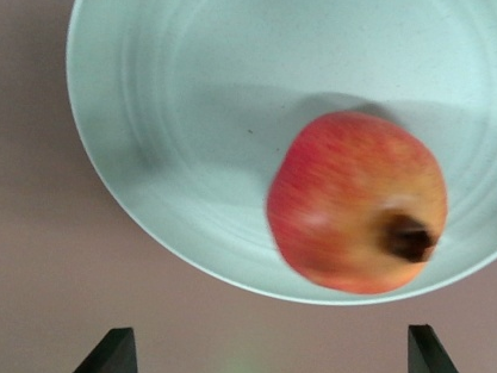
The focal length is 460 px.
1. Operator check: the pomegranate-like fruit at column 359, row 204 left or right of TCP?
right
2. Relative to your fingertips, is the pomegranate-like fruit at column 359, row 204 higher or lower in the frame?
higher
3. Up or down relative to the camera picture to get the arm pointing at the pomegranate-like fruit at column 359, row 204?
up
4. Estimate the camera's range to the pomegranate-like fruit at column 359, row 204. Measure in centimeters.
17.5
